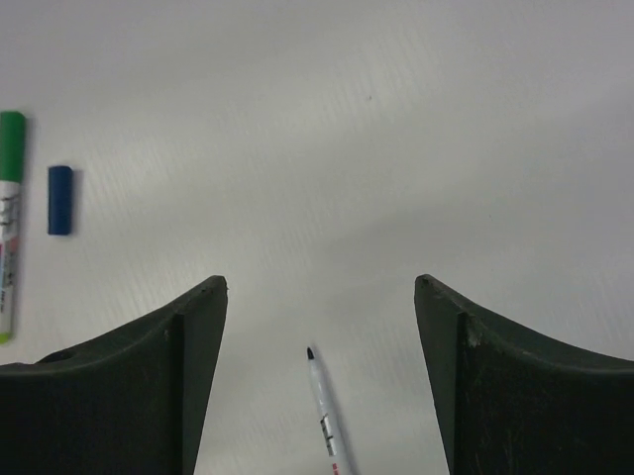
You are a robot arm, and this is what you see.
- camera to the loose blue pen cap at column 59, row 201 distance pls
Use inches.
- 9.0 inches
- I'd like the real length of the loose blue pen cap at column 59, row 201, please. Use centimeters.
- 4.1 centimeters
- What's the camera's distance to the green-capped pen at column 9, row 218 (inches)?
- 9.1 inches
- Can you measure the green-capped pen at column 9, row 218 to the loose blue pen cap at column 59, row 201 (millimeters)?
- 35 millimeters
